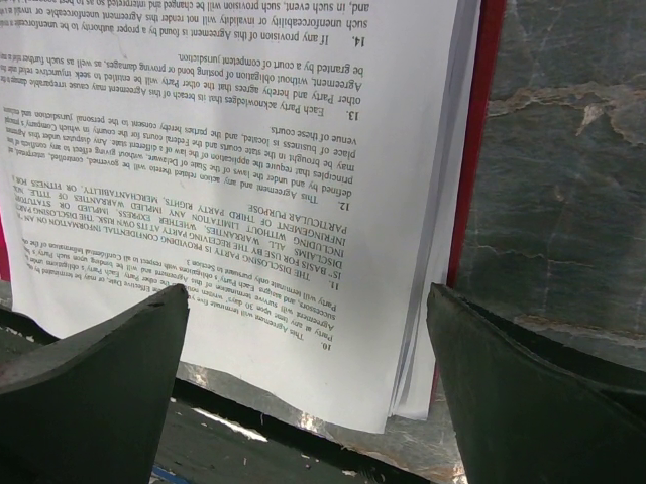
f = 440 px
<question>what depth is pixel (132,380) at
a: 7 inches
b: 12 inches
c: 21 inches
d: 4 inches</question>
<answer>d</answer>
<question>depth of pixel (196,209)
a: 10 inches
b: 7 inches</question>
<answer>b</answer>
<question>Say whether pixel (10,174) sits closer to the lens than pixel (645,69) does.
a: Yes
b: No</question>
<answer>b</answer>
<question>How much distance separates the camera from pixel (26,357)?
a: 2 inches
b: 3 inches</question>
<answer>b</answer>
